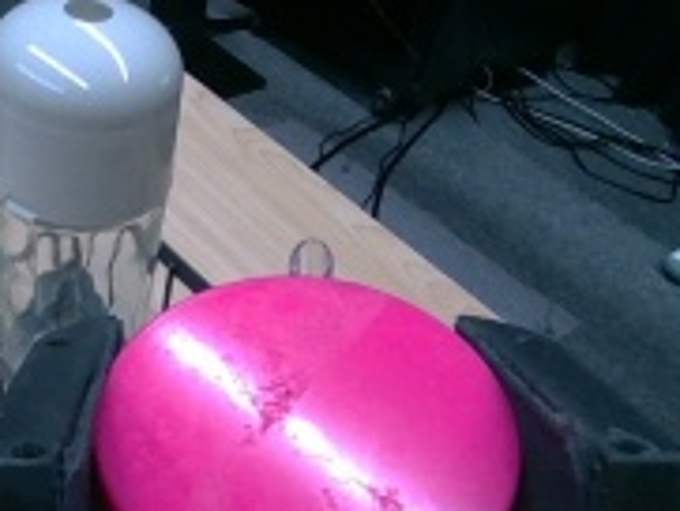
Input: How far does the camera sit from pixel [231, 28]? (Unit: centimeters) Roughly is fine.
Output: approx. 196 cm
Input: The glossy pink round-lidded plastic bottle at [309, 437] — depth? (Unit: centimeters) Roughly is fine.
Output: approx. 7 cm
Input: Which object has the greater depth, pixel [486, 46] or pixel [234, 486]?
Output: pixel [486, 46]
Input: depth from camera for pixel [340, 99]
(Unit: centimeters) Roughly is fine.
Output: approx. 191 cm
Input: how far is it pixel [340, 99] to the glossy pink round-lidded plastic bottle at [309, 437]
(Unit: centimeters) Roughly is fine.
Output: approx. 188 cm
